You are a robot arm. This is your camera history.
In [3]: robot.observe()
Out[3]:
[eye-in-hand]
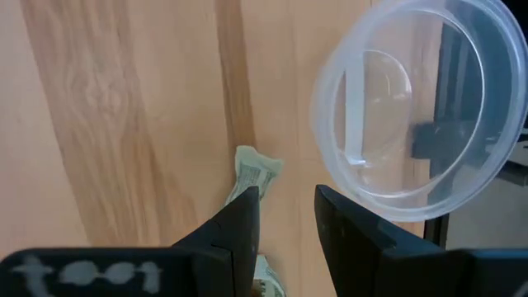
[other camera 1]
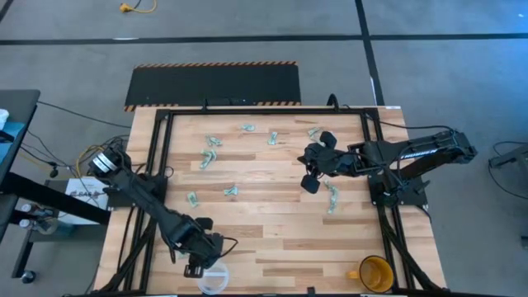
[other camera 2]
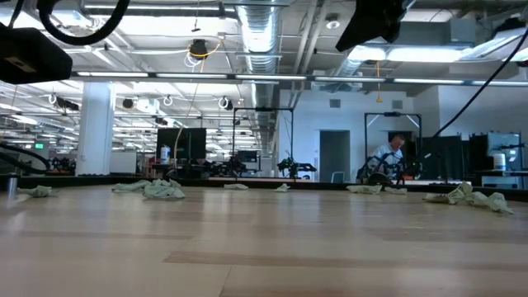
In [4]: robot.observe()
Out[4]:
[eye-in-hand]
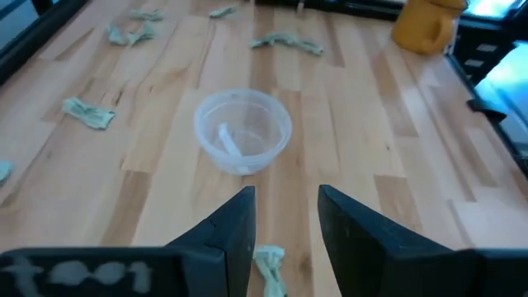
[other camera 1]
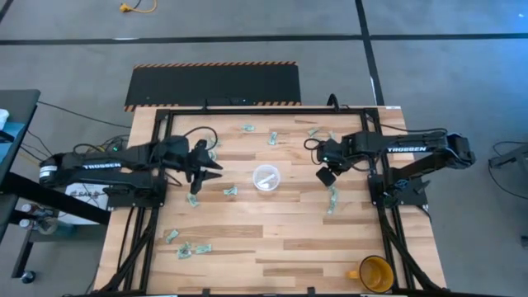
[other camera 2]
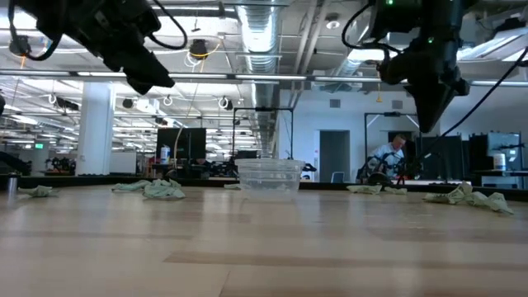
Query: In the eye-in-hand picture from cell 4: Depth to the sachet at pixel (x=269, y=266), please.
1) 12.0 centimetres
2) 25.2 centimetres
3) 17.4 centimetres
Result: 2) 25.2 centimetres
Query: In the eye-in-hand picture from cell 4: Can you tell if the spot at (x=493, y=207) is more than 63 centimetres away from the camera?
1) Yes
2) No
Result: 2) No
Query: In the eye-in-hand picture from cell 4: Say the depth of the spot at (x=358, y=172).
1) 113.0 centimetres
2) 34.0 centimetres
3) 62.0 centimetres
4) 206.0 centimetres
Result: 2) 34.0 centimetres
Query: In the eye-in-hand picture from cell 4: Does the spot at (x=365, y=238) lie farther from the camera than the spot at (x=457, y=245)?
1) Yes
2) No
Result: 2) No
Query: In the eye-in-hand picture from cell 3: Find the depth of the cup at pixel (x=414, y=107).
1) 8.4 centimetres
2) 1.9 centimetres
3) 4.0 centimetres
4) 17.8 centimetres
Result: 4) 17.8 centimetres
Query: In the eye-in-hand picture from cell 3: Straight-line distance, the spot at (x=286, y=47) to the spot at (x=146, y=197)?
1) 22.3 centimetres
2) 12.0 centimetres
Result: 2) 12.0 centimetres
